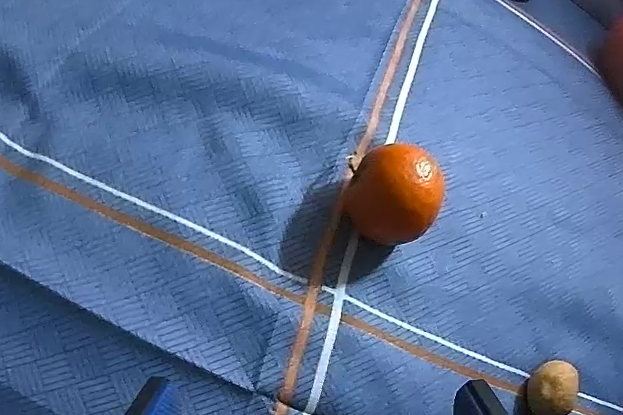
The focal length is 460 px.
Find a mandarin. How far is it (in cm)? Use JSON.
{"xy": [393, 192], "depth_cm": 14.7}
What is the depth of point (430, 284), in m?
0.17
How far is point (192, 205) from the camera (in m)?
0.15
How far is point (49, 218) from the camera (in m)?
0.14
